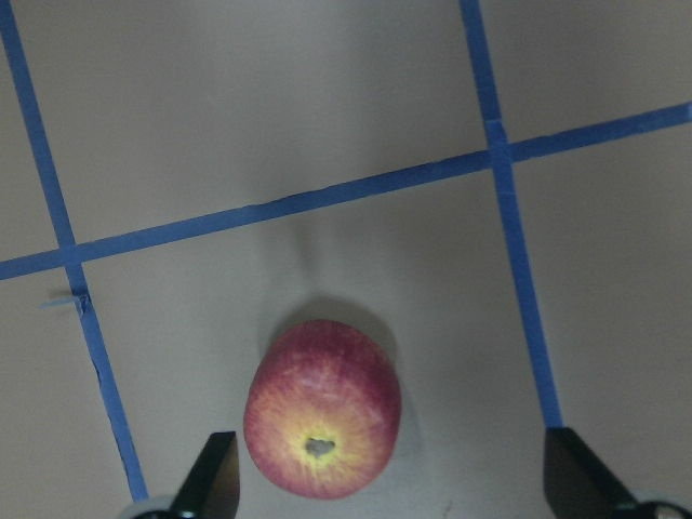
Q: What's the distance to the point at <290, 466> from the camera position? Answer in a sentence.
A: Its depth is about 21.9 cm.
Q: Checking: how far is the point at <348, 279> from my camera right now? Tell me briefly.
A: Roughly 26.6 cm.
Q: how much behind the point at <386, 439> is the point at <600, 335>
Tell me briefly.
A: Just about 4.4 cm.
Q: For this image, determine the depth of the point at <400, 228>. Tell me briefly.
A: Looks like 26.2 cm.
